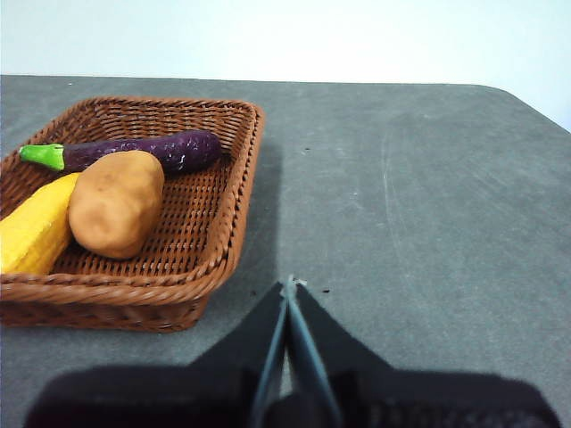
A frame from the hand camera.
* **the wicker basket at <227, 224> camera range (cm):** 25.3
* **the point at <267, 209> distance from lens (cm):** 38.1
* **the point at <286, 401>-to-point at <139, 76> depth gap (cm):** 60.9
